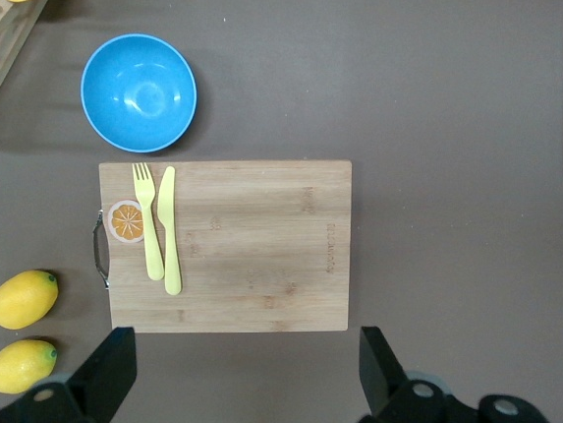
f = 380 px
Query: Is more or less of the orange at x=124, y=215 found on the photo's left half than on its right half?
Result: more
Query: Would a person facing the camera need to reach to their right to get the orange at x=124, y=215?
Result: yes
